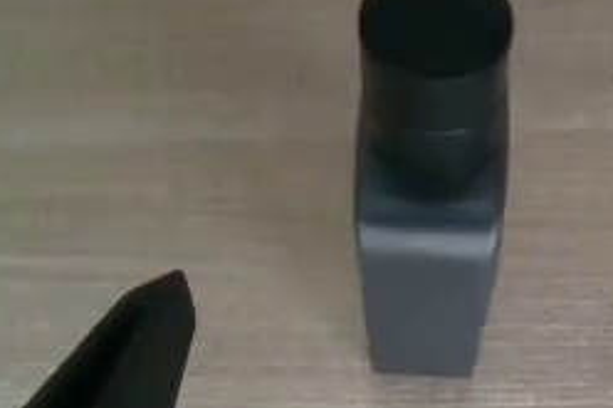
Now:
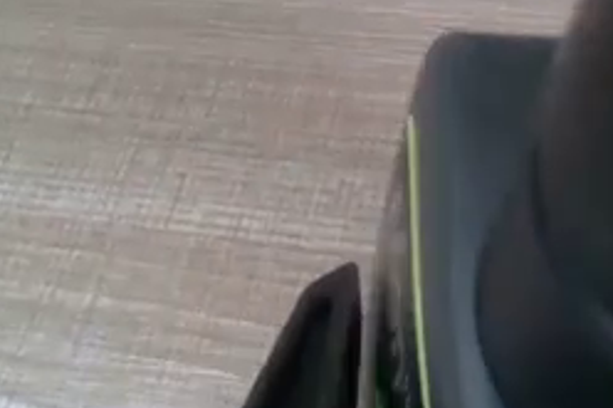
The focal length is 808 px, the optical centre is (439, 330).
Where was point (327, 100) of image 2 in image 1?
[149, 47]
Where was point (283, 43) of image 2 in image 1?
[111, 14]
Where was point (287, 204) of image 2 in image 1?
[139, 113]
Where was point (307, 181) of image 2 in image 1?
[148, 98]
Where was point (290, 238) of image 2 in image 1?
[145, 133]
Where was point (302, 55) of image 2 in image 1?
[126, 20]
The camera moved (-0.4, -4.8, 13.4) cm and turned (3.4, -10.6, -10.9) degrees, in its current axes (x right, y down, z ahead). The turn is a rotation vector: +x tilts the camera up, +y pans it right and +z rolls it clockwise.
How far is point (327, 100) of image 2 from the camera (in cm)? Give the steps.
Same point in image 1: (149, 47)
Lens distortion: small
Without the rotation = (149, 47) rotated by (-3.4, 10.6, 10.9) degrees = (362, 77)
Parallax in x = 362 − 327 = 35 px
Pixels from centre = 362 − 439 = -77 px
Depth = (focal length × move right − pixels from centre × move ahead) ÷ parallax = (808 × (-0.4) − (-77) × 13.4) ÷ 35 = (-323.2 − (-1031.8)) ÷ 35 = 708.6 ÷ 35 = 20.2 cm
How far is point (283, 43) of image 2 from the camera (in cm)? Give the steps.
Same point in image 1: (111, 14)
Lens distortion: small
Without the rotation = (111, 14) rotated by (-3.4, 10.6, 10.9) degrees = (334, 43)
Parallax in x = 334 − 283 = 51 px
Pixels from centre = 334 − 439 = -105 px
Depth = (focal length × move right − pixels from centre × move ahead) ÷ parallax = (808 × (-0.4) − (-105) × 13.4) ÷ 51 = (-323.2 − (-1407)) ÷ 51 = 1083.8 ÷ 51 = 21.3 cm
